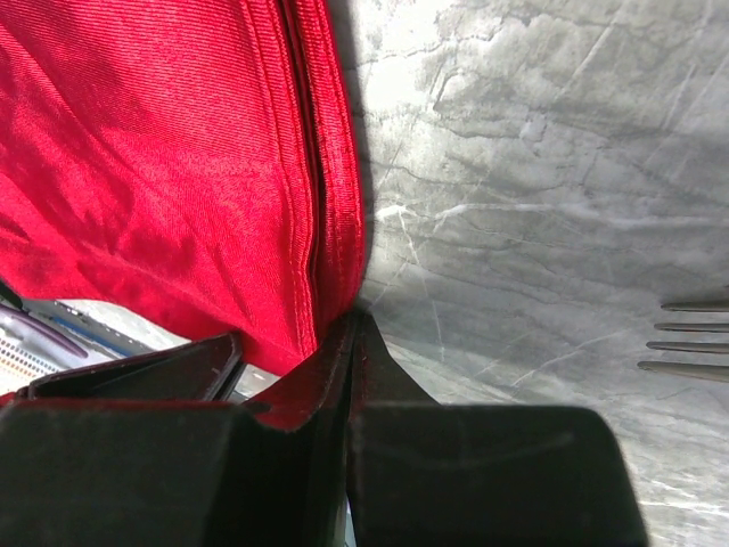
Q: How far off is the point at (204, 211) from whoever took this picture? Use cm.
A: 13.2 centimetres
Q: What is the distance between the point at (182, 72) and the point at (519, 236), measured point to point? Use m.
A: 0.077 metres
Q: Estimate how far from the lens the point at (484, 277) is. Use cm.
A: 10.5 centimetres
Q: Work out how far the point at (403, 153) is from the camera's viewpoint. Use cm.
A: 8.6 centimetres
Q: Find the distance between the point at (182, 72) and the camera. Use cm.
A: 9.2 centimetres
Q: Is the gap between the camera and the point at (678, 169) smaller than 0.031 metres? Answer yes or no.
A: no
